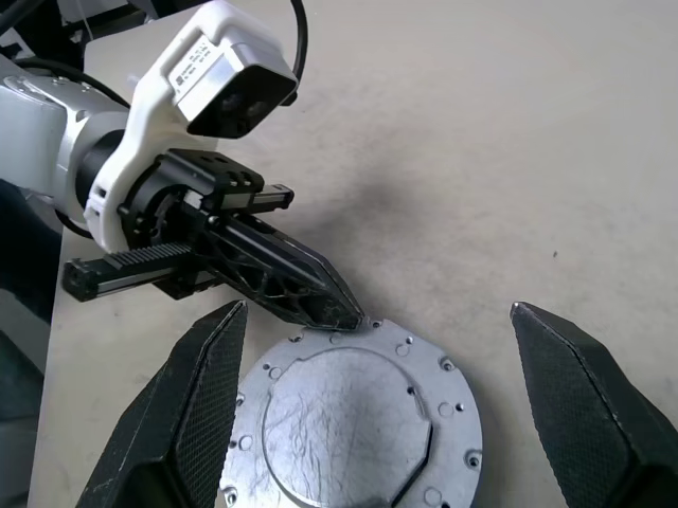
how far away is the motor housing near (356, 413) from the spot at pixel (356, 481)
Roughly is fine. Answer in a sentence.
That's roughly 2 cm.
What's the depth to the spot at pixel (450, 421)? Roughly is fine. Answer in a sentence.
The camera is 14 cm from the spot at pixel (450, 421).
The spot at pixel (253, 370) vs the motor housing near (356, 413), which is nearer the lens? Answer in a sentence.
The motor housing near (356, 413) is nearer.
